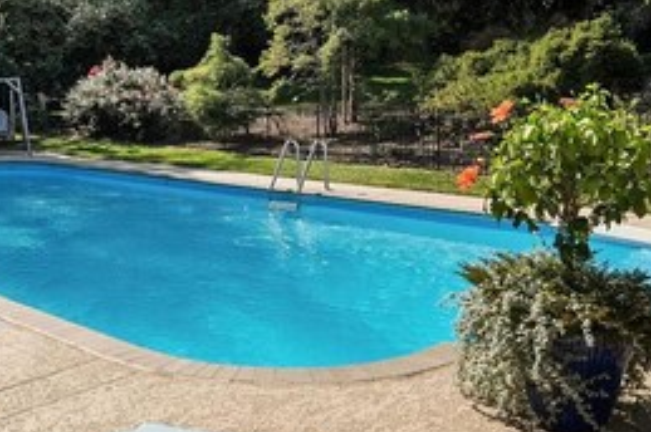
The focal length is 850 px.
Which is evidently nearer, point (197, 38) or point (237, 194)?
point (237, 194)

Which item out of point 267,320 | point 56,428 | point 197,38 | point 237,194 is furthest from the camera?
point 197,38

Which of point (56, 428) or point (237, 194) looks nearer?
point (56, 428)

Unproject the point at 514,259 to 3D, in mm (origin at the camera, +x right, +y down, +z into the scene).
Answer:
(848, 185, 4122)

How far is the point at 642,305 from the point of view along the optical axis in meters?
3.88

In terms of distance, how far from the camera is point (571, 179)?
3849mm

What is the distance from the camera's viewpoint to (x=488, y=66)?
16434 millimetres

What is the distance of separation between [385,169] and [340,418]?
31.7ft

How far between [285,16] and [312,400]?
15.5m

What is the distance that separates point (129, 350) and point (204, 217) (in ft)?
22.5

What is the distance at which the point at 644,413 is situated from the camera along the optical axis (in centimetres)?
432

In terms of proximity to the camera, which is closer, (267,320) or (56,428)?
(56,428)

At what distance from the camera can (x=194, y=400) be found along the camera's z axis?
4.14 metres

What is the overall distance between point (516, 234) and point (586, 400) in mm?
6405

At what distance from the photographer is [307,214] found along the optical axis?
1137 centimetres

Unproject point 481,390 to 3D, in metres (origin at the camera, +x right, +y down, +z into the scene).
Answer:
(0.66, 0.75, 3.99)

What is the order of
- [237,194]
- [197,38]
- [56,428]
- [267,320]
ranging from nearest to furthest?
[56,428] < [267,320] < [237,194] < [197,38]

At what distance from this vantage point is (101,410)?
3926mm

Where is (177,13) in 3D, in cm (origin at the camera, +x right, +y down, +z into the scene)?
(-400, -545, 2202)

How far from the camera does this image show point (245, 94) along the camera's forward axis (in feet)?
54.7

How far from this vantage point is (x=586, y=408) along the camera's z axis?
3.88 metres

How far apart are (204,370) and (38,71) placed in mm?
16677

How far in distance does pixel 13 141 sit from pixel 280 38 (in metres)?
6.09
